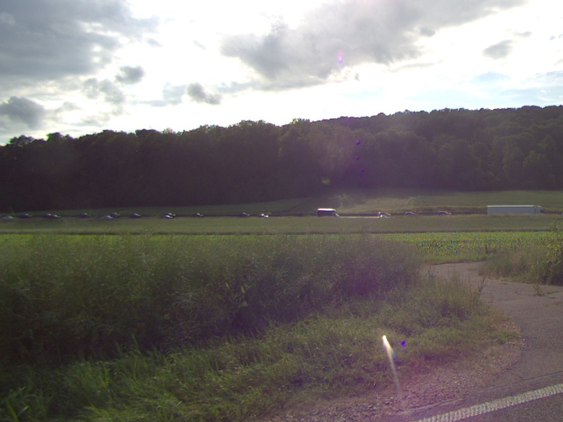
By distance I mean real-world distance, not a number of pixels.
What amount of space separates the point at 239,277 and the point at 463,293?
11.2 ft

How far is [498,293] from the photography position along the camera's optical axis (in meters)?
9.27

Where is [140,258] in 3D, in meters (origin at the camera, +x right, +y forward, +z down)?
(-1.35, 5.23, 0.45)

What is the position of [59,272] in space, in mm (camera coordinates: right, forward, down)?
(-1904, 4793, 517)

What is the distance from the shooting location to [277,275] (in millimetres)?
6408

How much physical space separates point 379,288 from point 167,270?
3.32 meters

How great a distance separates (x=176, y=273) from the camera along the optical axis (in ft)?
19.5

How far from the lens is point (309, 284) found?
22.9 feet

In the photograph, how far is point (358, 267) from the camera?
26.1ft

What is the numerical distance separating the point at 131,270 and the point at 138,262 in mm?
143

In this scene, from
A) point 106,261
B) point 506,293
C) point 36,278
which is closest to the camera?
point 36,278

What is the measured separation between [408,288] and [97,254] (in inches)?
180

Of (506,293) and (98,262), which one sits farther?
(506,293)

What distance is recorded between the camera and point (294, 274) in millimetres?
6792

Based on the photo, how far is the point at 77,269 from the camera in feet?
16.4

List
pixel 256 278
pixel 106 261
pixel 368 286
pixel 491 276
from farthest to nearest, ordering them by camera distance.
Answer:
1. pixel 491 276
2. pixel 368 286
3. pixel 256 278
4. pixel 106 261

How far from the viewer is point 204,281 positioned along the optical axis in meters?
6.16

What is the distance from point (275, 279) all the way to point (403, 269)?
4.07 m

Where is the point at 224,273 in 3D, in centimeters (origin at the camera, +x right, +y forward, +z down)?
(-62, 595, 69)

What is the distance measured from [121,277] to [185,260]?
0.74 metres

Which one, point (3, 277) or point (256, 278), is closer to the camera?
point (3, 277)

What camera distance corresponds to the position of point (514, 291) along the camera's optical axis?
30.8 feet
